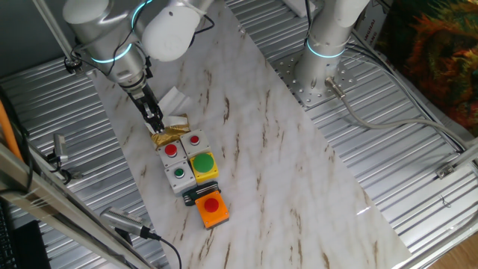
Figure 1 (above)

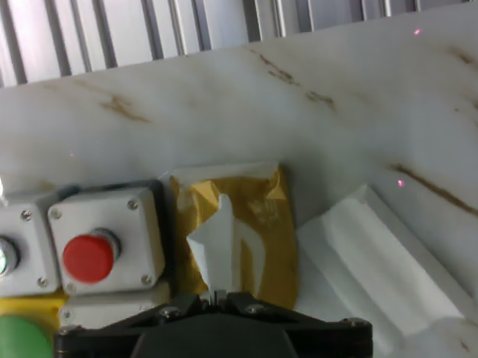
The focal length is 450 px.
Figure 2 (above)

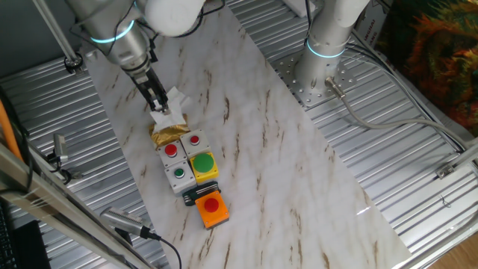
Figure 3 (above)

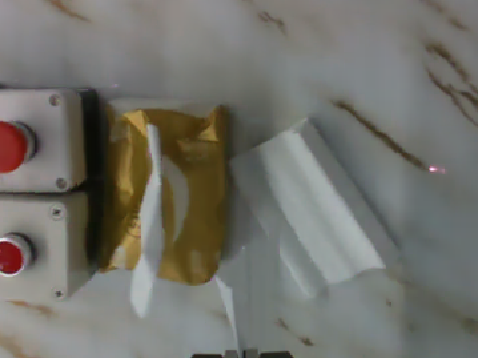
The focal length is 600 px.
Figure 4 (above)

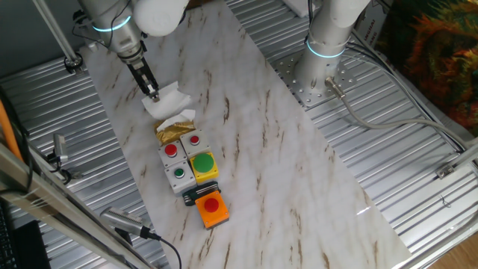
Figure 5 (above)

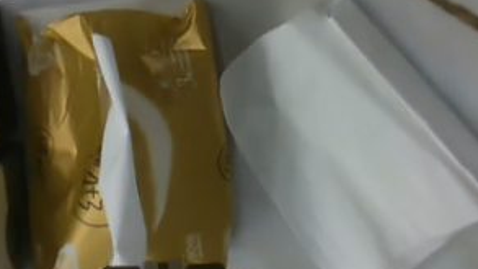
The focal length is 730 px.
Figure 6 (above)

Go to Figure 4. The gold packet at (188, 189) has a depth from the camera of 428mm.
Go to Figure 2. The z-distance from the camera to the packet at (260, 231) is 326mm.
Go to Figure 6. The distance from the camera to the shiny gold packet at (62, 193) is 335mm.
